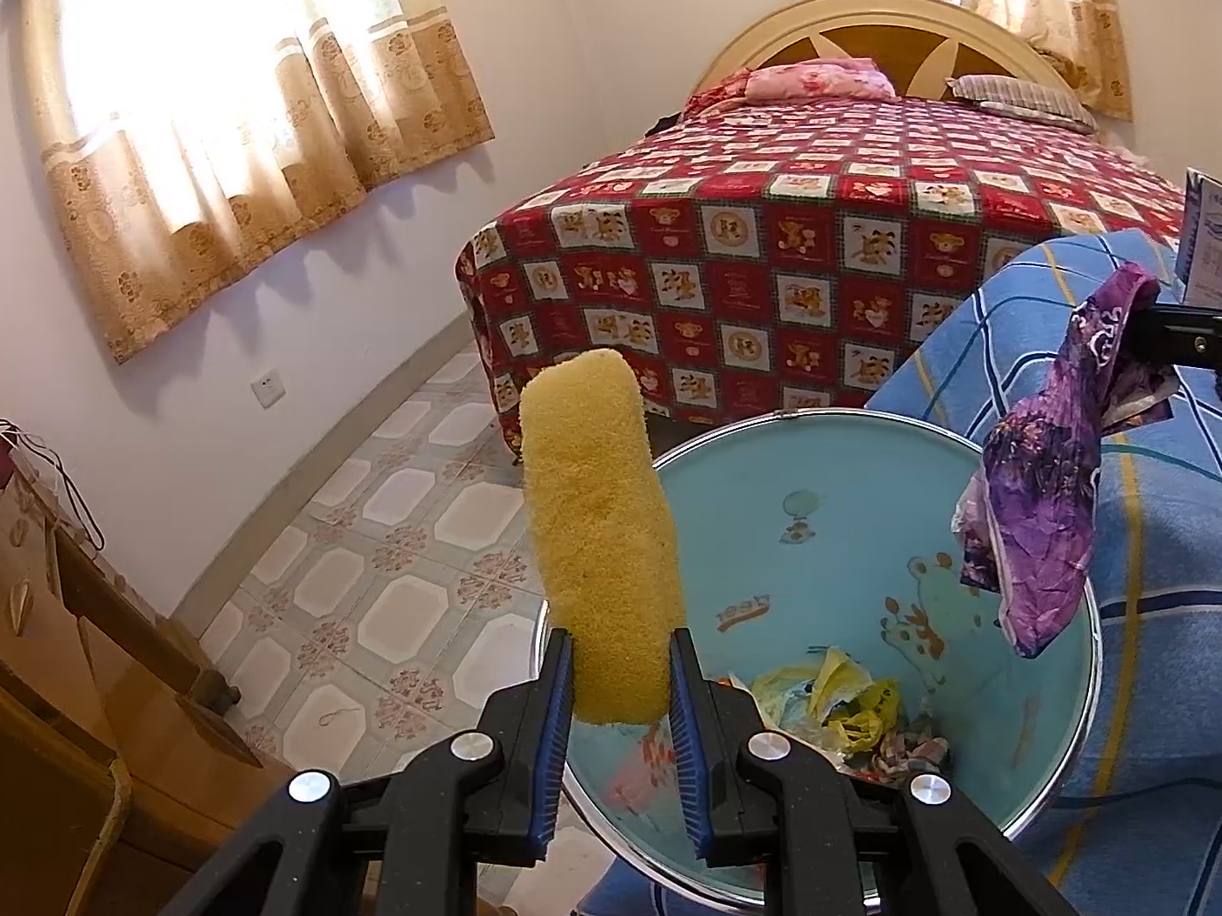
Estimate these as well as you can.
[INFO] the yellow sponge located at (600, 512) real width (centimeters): 3.2
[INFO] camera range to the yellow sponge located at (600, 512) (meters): 0.117
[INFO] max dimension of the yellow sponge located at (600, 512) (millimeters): 85
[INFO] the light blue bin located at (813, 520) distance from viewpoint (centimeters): 28.9
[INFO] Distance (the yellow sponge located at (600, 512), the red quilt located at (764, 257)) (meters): 0.684
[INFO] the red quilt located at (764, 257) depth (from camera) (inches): 26.2
